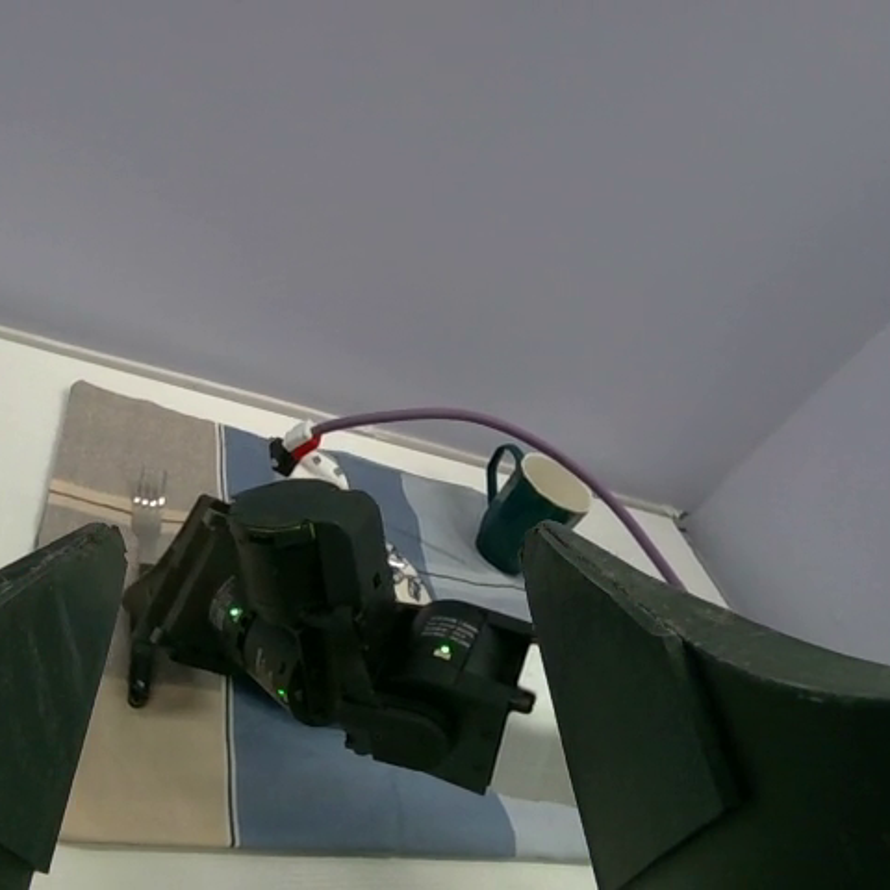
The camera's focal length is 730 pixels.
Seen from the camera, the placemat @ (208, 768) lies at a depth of 18 inches.
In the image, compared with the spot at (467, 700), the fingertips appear higher.
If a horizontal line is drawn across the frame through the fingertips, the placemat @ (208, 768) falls below it.
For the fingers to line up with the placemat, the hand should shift 3 inches to the left.
